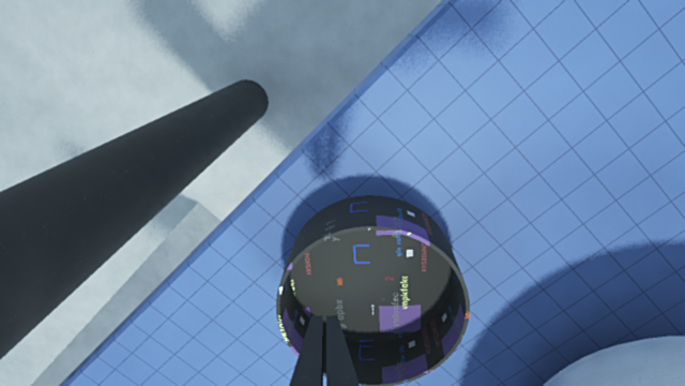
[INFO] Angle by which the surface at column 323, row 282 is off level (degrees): 0
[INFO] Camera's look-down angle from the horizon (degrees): 68
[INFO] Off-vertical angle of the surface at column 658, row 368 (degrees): 13
